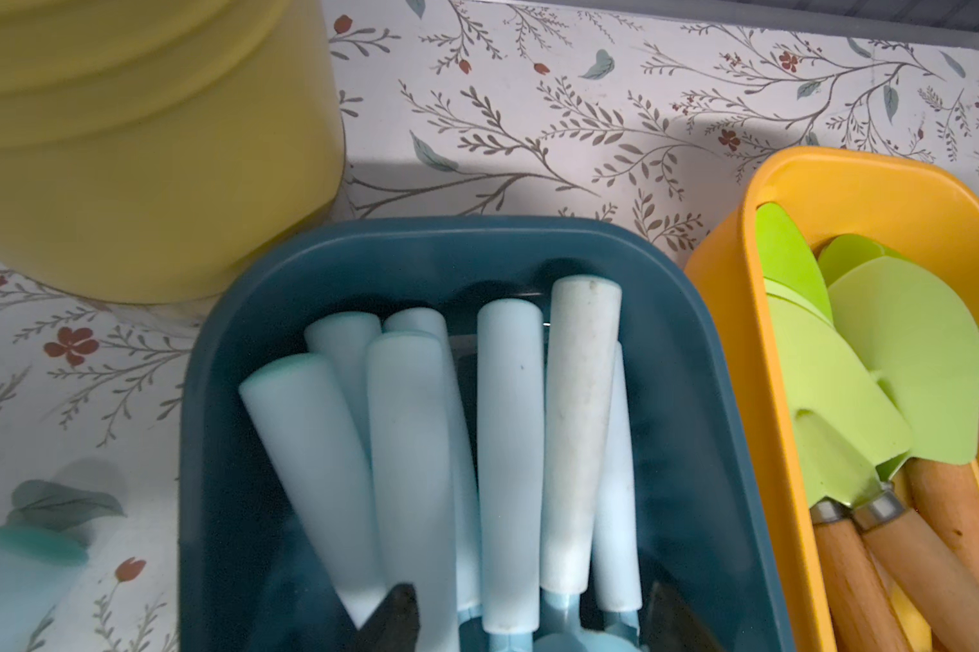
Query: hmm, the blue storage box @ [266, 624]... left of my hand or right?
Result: left
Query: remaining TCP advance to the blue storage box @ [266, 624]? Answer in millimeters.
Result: 16 mm
